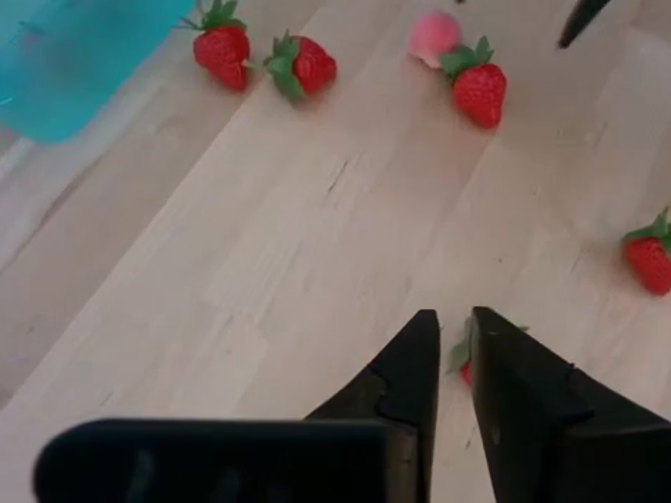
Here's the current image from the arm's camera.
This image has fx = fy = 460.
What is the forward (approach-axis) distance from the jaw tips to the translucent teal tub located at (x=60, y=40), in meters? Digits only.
0.150
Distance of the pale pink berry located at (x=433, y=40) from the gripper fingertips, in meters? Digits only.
0.224
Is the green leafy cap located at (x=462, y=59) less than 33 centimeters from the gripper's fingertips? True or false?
true
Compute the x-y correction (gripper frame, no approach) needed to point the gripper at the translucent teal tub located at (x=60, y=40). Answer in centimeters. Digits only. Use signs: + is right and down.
-17.8, -7.6
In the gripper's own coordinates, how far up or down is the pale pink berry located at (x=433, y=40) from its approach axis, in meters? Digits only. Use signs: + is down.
-0.081
